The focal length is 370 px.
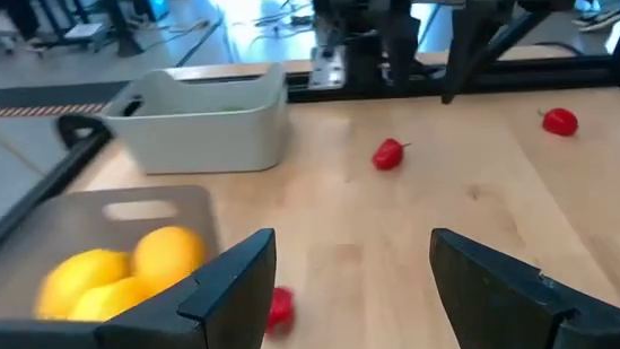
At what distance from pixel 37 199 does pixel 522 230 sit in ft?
1.63

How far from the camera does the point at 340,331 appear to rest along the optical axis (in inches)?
10.36

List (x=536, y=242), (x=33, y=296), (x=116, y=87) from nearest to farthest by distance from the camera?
(x=33, y=296), (x=536, y=242), (x=116, y=87)

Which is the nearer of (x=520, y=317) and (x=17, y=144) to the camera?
(x=520, y=317)

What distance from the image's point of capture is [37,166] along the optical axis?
7.011ft

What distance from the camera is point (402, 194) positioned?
373mm

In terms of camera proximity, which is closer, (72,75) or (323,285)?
(323,285)

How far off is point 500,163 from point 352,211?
0.18m

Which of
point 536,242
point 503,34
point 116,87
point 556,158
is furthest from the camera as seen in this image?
point 116,87

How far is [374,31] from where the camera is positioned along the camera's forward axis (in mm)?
509

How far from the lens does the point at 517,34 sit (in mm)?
474

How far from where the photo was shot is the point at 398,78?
0.33 m

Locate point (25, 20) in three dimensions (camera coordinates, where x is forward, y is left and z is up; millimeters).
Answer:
(4028, 3027, 1634)

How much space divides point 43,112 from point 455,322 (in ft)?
11.04

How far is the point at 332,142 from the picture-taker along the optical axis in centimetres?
46.5

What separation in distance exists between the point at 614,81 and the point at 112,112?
660mm

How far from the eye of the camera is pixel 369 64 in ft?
1.73

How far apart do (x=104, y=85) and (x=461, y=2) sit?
10.939 ft

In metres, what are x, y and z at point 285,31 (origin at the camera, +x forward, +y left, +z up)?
(3.560, 0.233, 1.371)

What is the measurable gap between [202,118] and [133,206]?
12.0 cm

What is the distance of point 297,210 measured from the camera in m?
0.37

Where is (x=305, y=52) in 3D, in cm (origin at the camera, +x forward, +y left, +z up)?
(310.1, 3.4, 101.8)

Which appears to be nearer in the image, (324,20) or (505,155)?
(505,155)
